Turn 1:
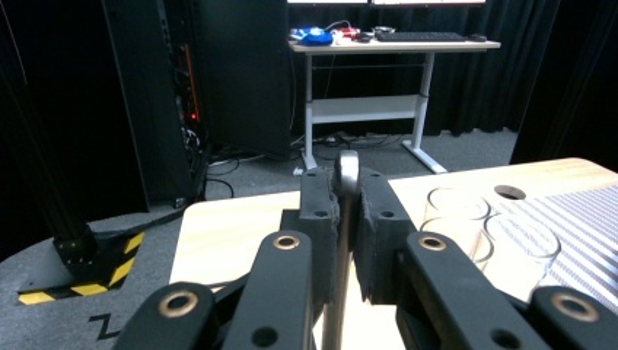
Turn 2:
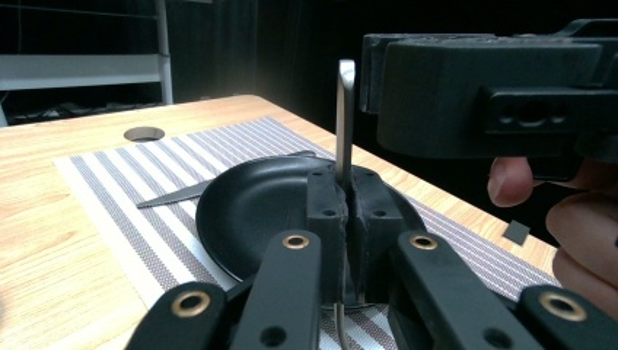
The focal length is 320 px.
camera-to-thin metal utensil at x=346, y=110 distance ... 9 cm.
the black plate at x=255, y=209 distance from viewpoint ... 31 cm.
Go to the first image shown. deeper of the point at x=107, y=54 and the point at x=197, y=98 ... The point at x=197, y=98.
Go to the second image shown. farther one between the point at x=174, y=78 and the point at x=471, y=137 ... The point at x=174, y=78.
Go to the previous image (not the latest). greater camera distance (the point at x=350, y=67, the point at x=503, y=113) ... The point at x=503, y=113.
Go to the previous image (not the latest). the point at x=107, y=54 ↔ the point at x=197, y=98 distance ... 83 cm.
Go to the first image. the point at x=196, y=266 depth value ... 40 cm.
